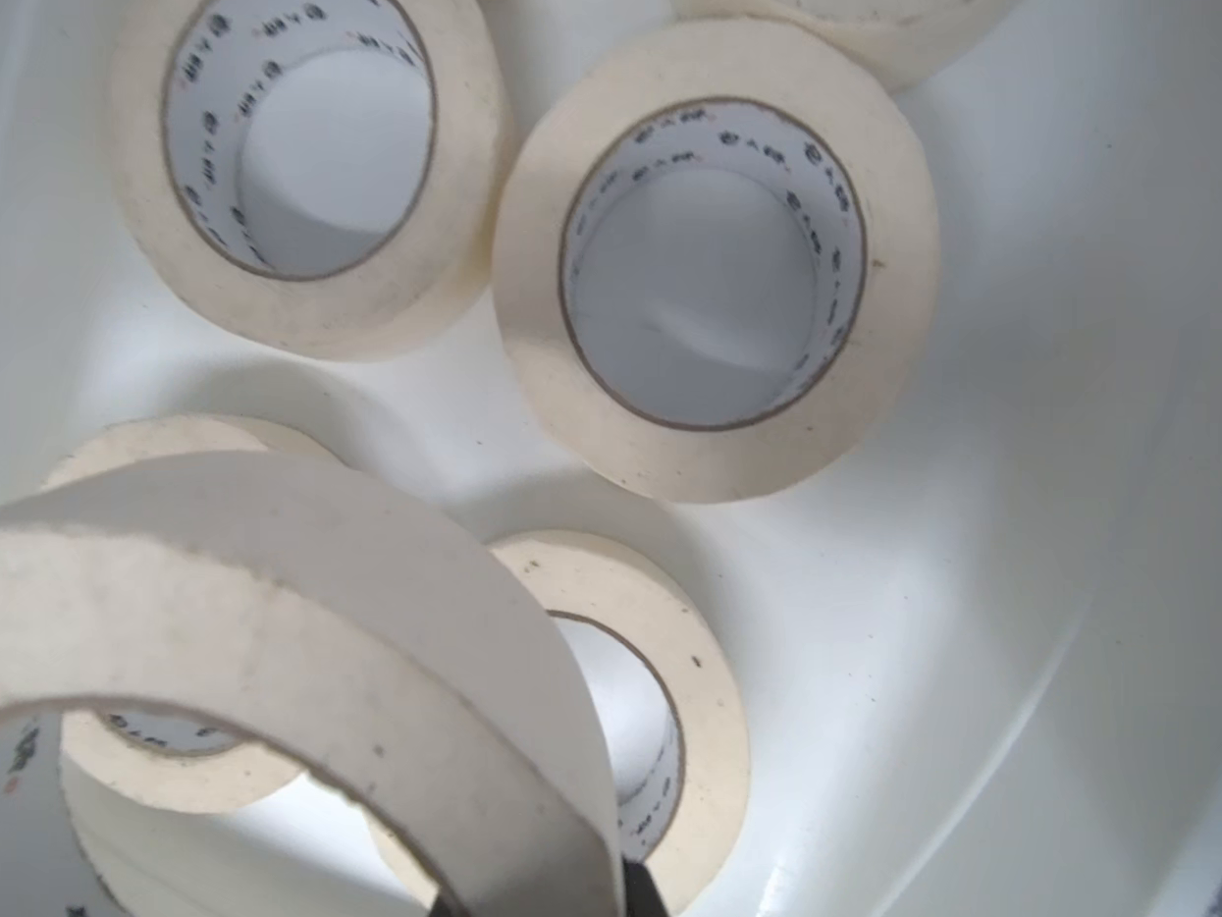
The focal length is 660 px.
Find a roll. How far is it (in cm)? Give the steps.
Pixel: (330, 285)
Opposite edges: (112, 156), (507, 156)
Span in the image = 507 - 112 = 395 px
Physical span ≈ 11.8 cm
Depth = focal length × physical span / span in the image = 660 × 11.8 / 395 = 19.7 cm
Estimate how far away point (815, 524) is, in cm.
21.4
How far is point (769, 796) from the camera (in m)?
0.222
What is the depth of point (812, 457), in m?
0.180
